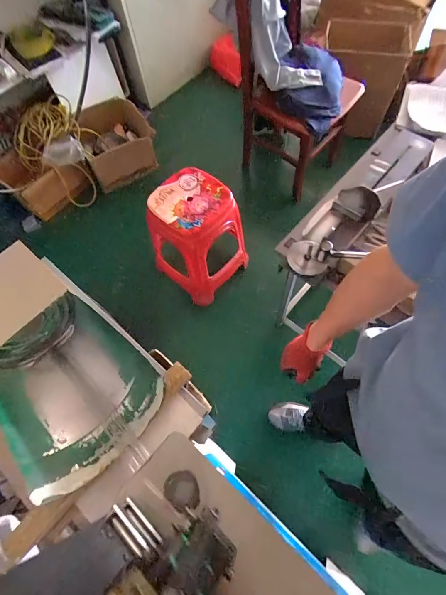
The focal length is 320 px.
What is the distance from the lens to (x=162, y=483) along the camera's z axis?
61.8 centimetres

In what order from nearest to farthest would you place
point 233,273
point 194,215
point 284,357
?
point 284,357
point 194,215
point 233,273

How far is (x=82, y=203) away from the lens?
170.0 cm

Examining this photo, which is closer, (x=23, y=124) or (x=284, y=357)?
(x=284, y=357)

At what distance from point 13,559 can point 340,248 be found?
1009 mm

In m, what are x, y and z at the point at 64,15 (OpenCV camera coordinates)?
(-0.780, -1.391, 1.556)

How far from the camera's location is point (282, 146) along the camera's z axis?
5.037ft

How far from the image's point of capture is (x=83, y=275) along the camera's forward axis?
191.7 cm

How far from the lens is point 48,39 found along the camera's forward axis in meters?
1.584

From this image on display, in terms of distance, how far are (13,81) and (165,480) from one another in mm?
1784

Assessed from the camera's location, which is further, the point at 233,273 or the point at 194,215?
the point at 233,273

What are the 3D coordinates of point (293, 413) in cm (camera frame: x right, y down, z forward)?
(26.5, 43.3, 118.1)

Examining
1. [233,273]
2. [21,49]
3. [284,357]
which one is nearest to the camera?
[284,357]

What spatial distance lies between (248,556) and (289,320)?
86.2 centimetres

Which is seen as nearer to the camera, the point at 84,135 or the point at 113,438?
the point at 113,438

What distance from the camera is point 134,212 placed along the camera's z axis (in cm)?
179.1

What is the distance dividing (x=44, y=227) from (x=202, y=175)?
1.050 meters

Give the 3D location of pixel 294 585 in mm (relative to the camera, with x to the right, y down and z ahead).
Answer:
(126, 509, 558)

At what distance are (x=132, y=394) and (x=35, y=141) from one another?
4.977 feet

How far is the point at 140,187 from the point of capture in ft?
5.614

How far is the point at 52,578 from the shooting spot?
0.395 m

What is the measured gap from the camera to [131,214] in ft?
5.892

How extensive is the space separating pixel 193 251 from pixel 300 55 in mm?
996
